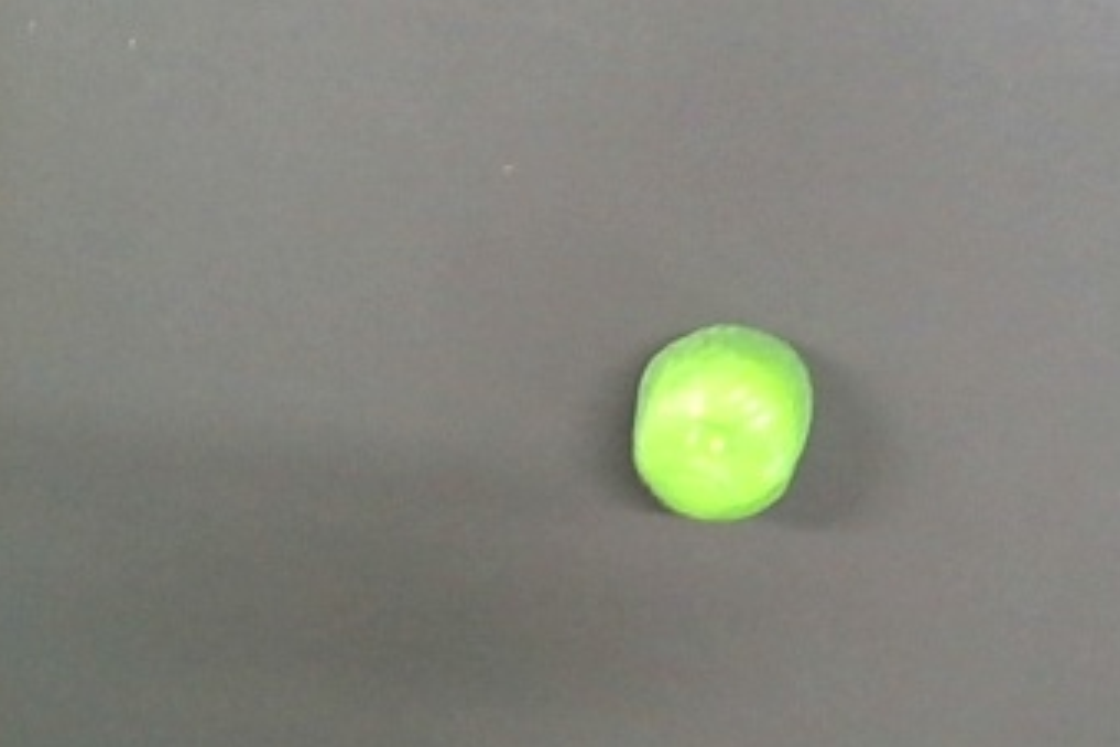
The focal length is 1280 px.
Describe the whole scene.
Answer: A single bright green, rounded object sits on a plain grey surface, right of centre. Soft shadows fall beside it, and a few tiny pale specks are visible towards the upper left. The rest of the view is empty.
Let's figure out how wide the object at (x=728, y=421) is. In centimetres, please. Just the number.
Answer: 6.9
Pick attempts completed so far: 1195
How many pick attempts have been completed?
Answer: 1195 pick attempts
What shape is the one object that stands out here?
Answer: It is roundish, with slightly flattened sides.
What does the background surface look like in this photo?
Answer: It is a plain, dull grey surface with a few tiny pale specks.
